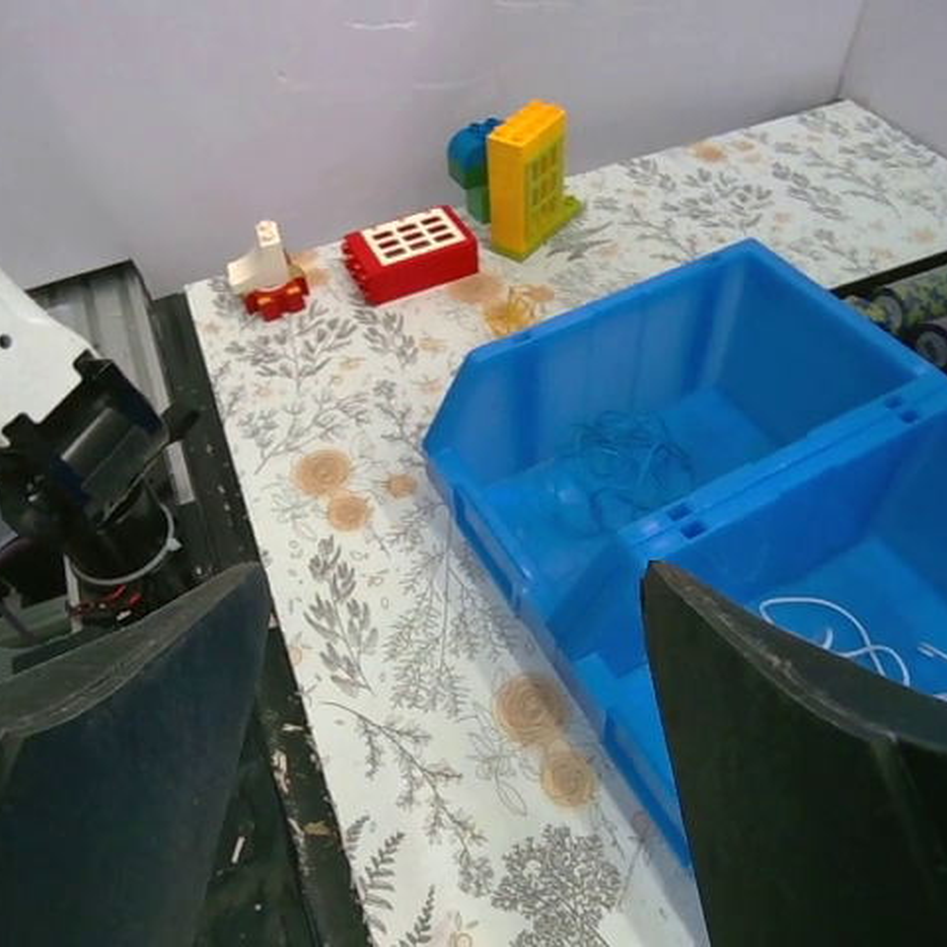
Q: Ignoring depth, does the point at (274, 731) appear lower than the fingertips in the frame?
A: Yes.
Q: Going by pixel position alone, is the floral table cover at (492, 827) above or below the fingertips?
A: Below.
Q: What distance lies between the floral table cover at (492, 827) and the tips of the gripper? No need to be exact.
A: 11 inches.
